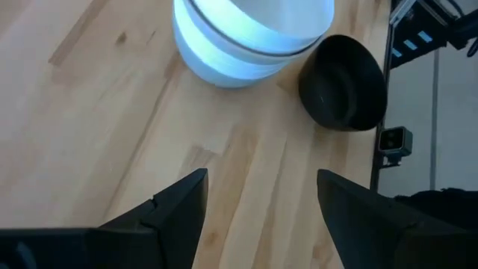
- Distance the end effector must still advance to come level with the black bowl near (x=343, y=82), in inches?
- 14.5 in.
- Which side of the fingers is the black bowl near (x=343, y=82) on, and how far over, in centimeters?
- Right by 18.4 cm.
